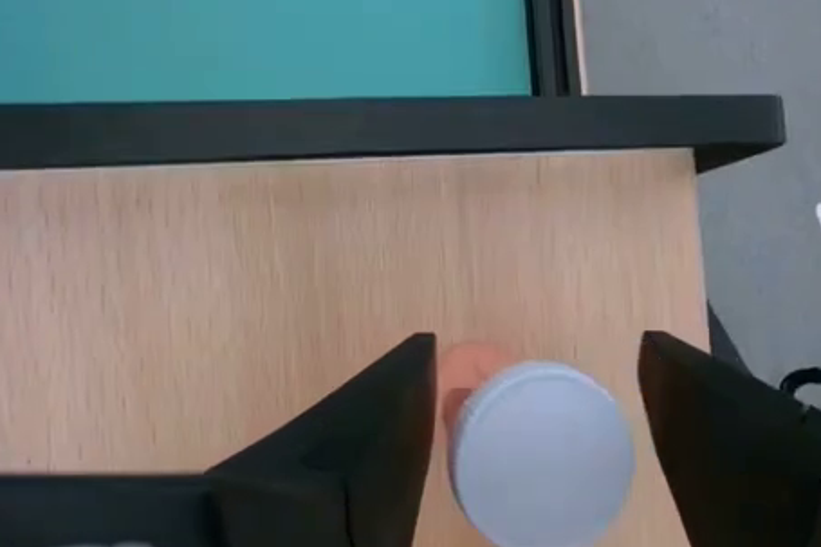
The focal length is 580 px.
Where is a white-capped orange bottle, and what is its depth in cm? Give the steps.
Position in the image: (544, 457)
Opposite edges: (452, 460), (634, 460)
Size in pixels = 634 - 452 = 182 px
Physical size ≈ 2.7 cm
Depth = focal length · physical size / size in pixels = 580 · 2.7 / 182 = 8.6 cm
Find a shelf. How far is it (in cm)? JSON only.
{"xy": [172, 287], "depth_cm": 12.8}
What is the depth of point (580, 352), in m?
0.145
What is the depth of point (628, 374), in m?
0.147
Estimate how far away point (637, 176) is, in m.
0.151
